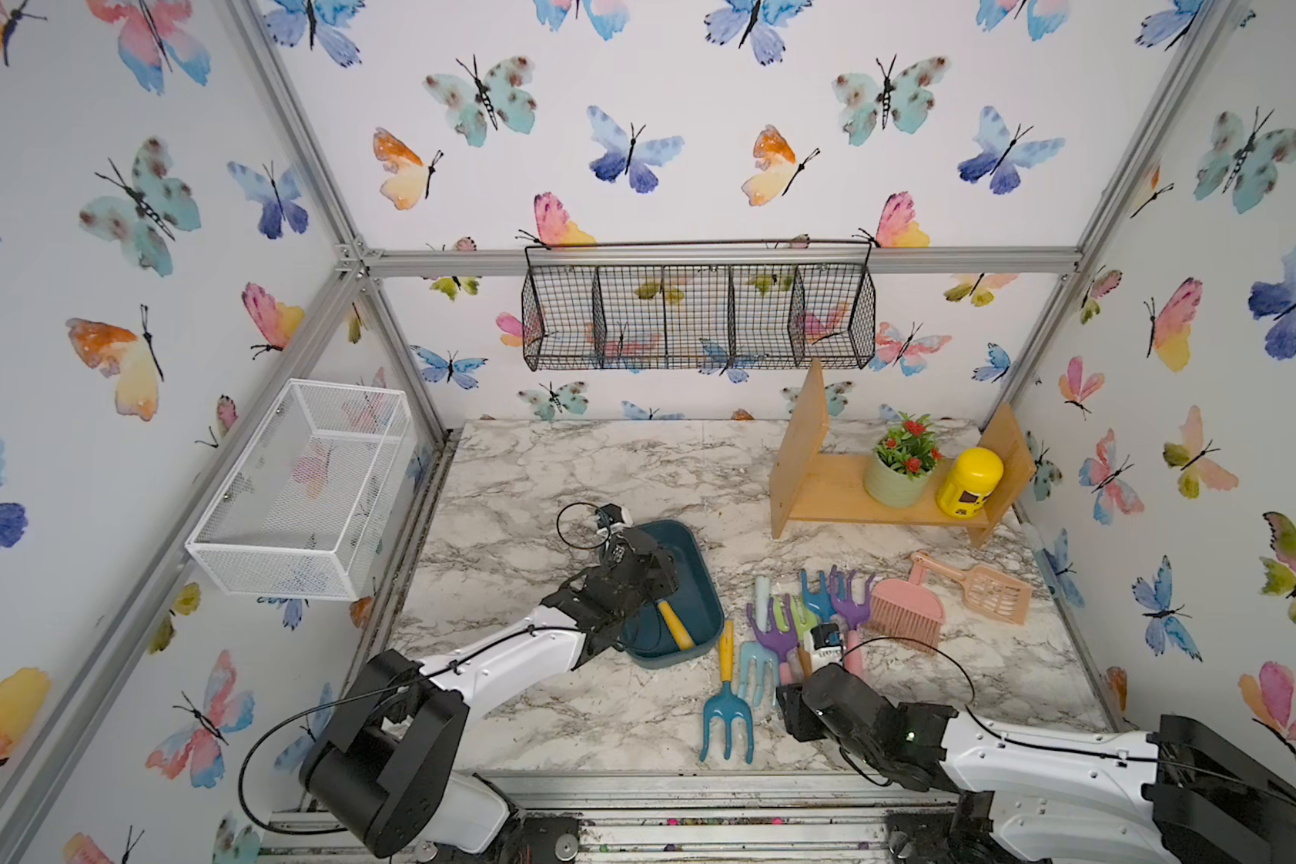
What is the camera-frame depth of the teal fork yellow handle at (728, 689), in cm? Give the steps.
Real span ≈ 19.9 cm
Opposite edges: (728, 620), (728, 758)
Apparent span = 758 - 620 = 138 px
Focal length ≈ 580 px
Distance = focal length · real span / apparent span = 580 · 19.9 / 138 = 83.6 cm
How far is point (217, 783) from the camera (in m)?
0.692
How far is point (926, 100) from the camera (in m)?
0.803
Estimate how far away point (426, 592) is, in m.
0.998
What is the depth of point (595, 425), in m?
1.246
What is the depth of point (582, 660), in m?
0.631
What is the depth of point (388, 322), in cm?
103.0
